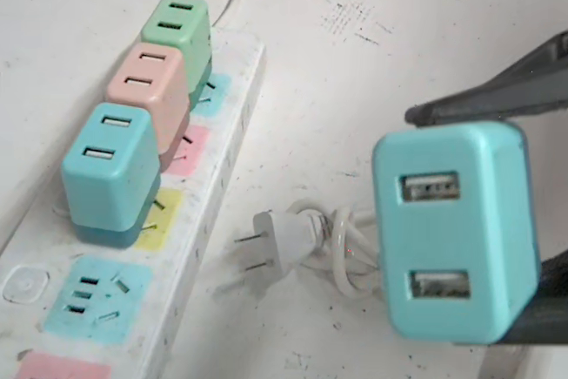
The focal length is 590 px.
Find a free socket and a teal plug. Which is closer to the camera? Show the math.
Free socket: pixel (96, 293), depth: about 24.8 cm
Teal plug: pixel (454, 231), depth: about 11.5 cm
Compare the depths: 11.5 < 24.8
Closer: teal plug
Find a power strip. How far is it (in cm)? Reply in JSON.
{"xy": [196, 227], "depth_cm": 27.8}
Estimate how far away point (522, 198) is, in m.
0.127
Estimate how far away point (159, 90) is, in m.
0.270
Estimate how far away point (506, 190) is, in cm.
11.8
